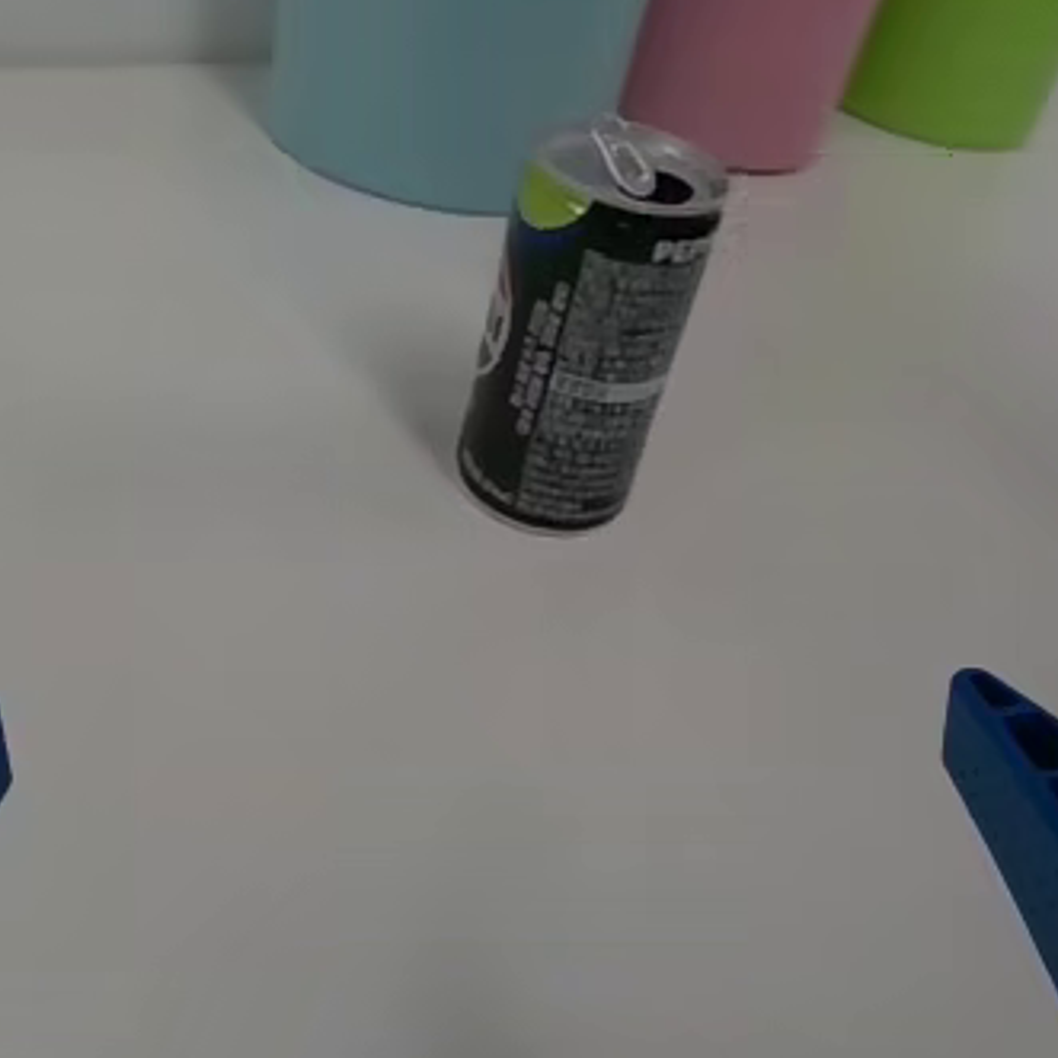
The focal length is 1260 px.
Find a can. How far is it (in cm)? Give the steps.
Pixel: (589, 327)
Edges: (513, 519), (646, 129)
Size in the image = √((646 - 513)² + (519 - 129)²) = 412 px
True size ≈ 11.2 cm
Distance = focal length · true size / size in the image = 1260 · 11.2 / 412 = 34.3 cm
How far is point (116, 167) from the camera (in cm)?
49.1
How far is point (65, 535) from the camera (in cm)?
31.3
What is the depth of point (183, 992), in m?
0.223
